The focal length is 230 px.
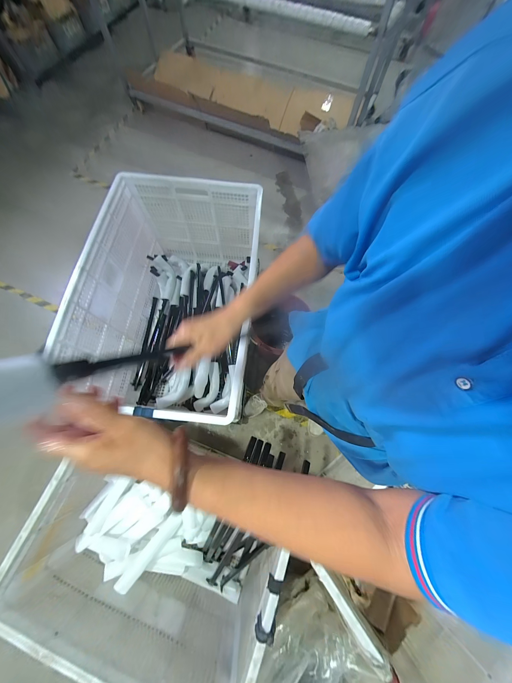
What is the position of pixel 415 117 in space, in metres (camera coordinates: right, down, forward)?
(0.120, -0.168, 0.173)

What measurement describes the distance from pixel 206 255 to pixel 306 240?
141.3 cm

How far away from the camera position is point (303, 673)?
673mm

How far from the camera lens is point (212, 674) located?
0.750 metres

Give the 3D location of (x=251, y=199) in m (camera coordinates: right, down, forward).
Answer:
(-0.021, -0.704, 1.146)

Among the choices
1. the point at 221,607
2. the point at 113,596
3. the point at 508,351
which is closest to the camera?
the point at 508,351

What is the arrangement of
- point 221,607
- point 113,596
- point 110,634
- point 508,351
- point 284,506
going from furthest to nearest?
point 221,607, point 113,596, point 110,634, point 284,506, point 508,351

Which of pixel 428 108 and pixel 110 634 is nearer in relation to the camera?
pixel 428 108

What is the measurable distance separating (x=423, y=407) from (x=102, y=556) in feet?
4.597

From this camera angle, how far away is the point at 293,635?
736 mm

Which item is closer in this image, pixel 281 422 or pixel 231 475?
pixel 231 475

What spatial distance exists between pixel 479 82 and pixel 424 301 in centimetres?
13.2

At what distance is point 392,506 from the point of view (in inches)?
8.87

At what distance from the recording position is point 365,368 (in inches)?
10.28

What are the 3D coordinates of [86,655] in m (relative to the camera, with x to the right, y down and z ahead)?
(-0.506, 0.936, 0.687)

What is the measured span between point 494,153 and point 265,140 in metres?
2.384

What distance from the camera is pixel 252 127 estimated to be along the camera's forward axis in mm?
1902

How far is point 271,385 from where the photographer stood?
808mm

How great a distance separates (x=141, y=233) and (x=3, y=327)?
1.305 meters

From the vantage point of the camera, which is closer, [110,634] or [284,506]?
[284,506]

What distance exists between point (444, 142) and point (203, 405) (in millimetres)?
1195

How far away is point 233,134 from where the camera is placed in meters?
2.140

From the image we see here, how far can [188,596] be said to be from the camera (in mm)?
999
